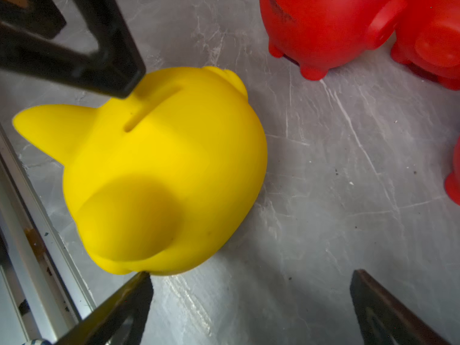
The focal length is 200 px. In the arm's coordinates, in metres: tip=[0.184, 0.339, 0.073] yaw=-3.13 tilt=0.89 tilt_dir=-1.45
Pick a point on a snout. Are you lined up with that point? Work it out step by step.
Snout: pixel (454, 36)
Going straight down, the gripper lands at: (263, 275)
Offset right in the image: about 0.135 m
Offset up in the image: about 0.138 m
Image right, in the arm's axes = (cos(yaw), sin(yaw)) = (cos(-3.13), sin(-3.13)) = (-1.000, -0.012)
Image up, in the arm's axes = (-sin(yaw), cos(yaw)) = (0.012, -1.000)
Move = offset right * image right + offset up * image up = 0.135 * (-1.000, -0.012) + 0.138 * (0.012, -1.000) = (-0.133, -0.140) m
Target = tip + move = (0.184, 0.339) + (-0.133, -0.140) = (0.051, 0.199) m
Length of the move = sqrt((-0.133)^2 + (-0.140)^2) = 0.193 m
Lined up (within 0.02 m)? 0.193 >= 0.02, so no
